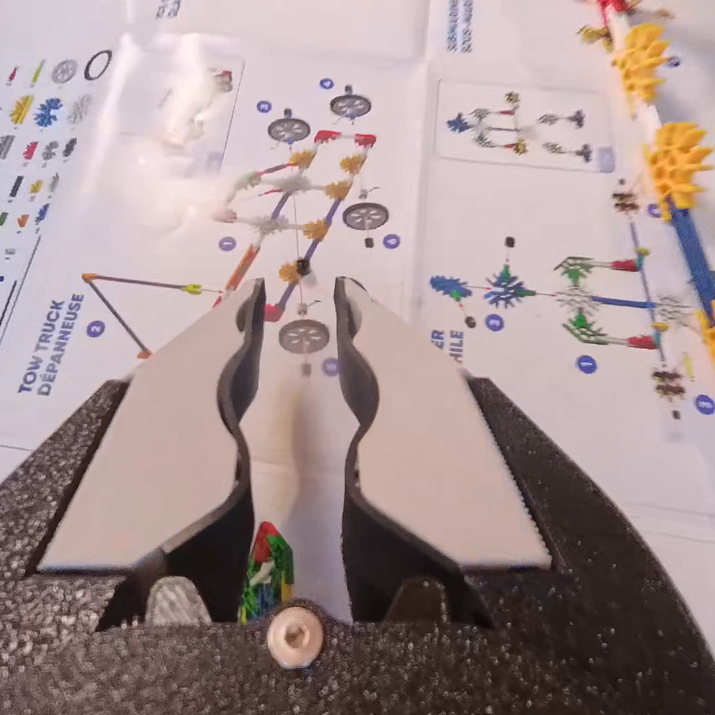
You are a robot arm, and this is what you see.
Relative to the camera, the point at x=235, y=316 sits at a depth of 11.3 centimetres.
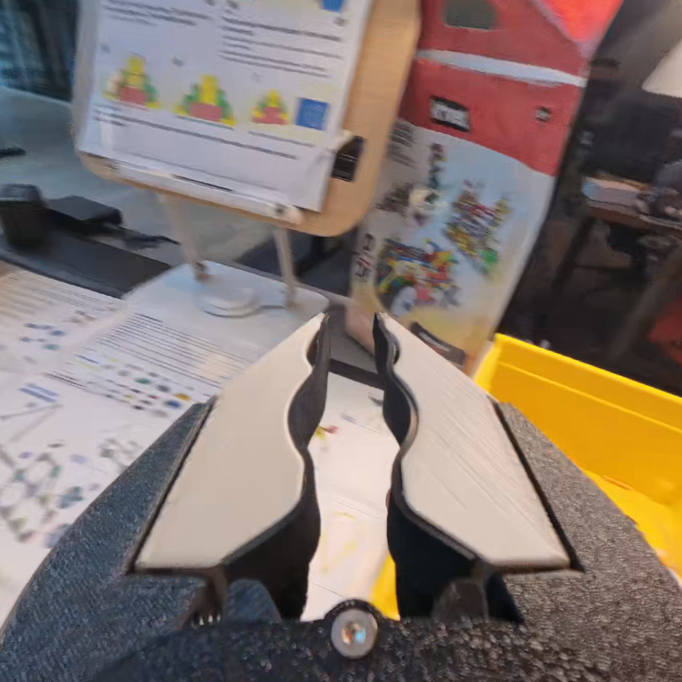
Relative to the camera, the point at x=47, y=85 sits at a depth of 497.0 centimetres.
